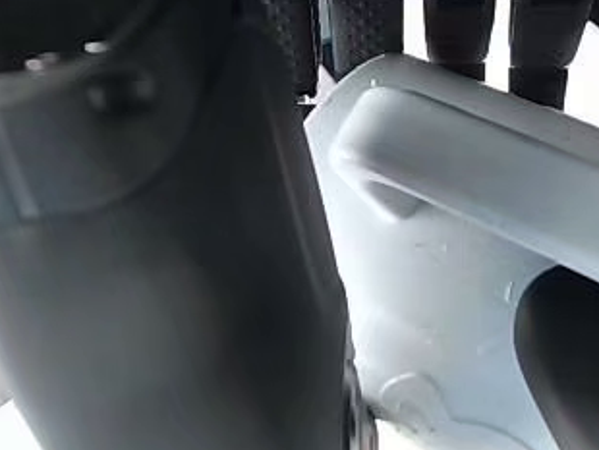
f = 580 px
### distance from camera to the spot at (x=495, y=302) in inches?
approx. 3.7 in

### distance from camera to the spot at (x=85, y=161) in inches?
approx. 1.9 in

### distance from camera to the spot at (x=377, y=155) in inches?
approx. 3.5 in

